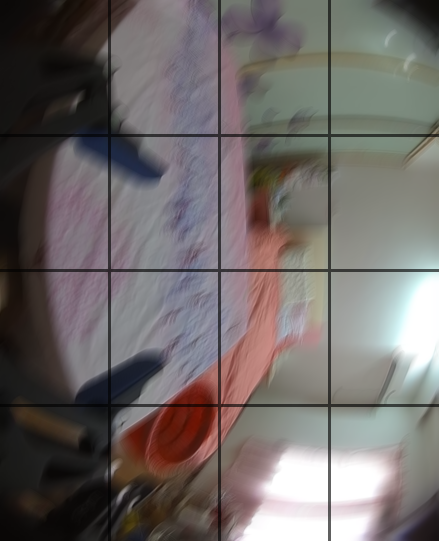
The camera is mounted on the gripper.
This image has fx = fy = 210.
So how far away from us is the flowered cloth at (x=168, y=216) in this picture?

Approx. 0.32 m

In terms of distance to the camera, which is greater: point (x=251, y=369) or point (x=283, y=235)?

Point (x=283, y=235)

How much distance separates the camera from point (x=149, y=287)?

Approx. 0.29 m

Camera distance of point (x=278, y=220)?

Approx. 2.27 m

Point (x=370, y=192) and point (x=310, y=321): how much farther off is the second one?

Approx. 0.53 m

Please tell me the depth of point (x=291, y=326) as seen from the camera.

Approx. 2.27 m

